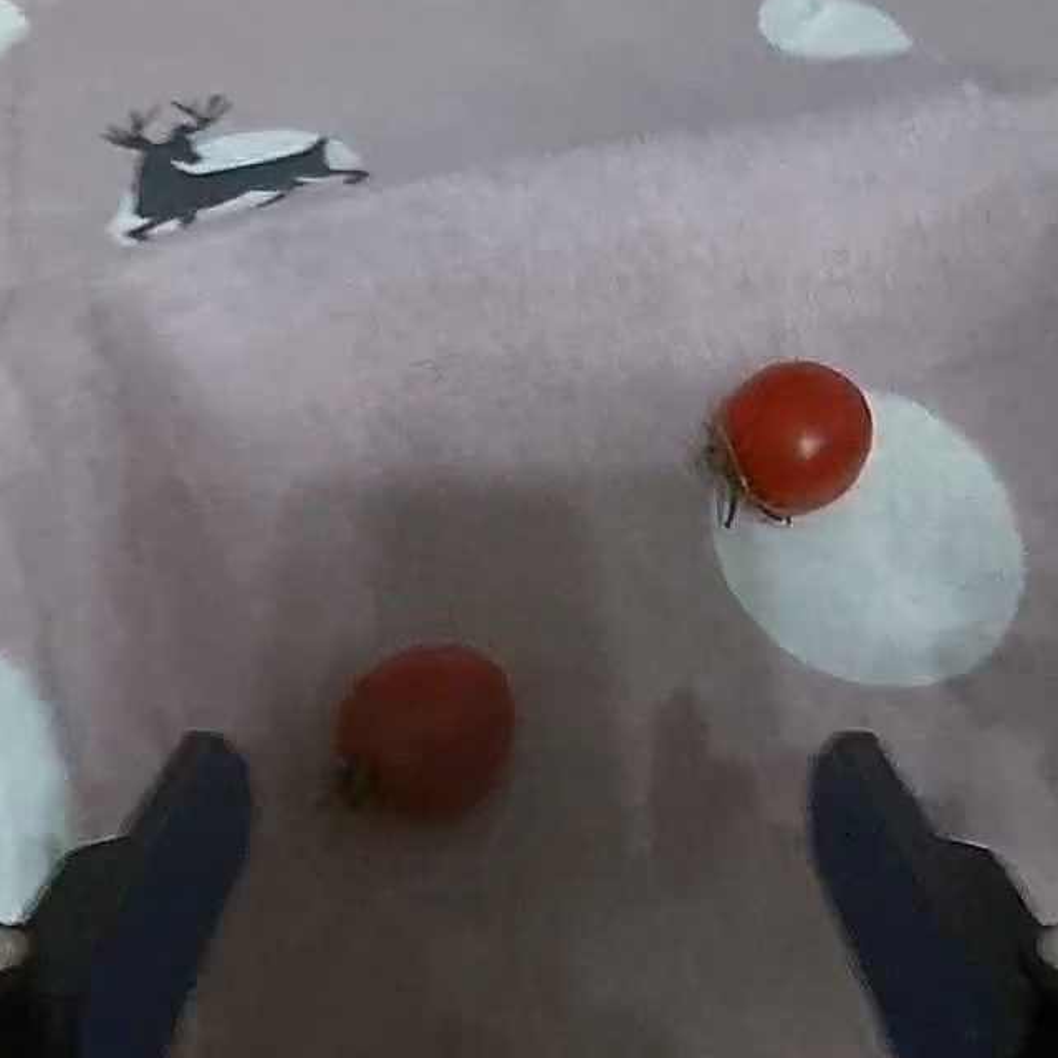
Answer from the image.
Q: Is the large dark red round tomato located at x=426, y=721 farther from the camera than the pink white-dotted cloth located at x=131, y=144? Answer farther if so, closer if not.
A: Closer
Q: Relative position in the image: is the pink white-dotted cloth located at x=131, y=144 right or left of the large dark red round tomato located at x=426, y=721?
A: Left
Q: At a 4 centimeters opening, is the large dark red round tomato located at x=426, y=721 narrow enough for the gripper fingers? (yes/no)
A: Yes
Q: Relative to the photo, should the pink white-dotted cloth located at x=131, y=144 be pushed down or up so it arrives at the large dark red round tomato located at x=426, y=721?
A: Down
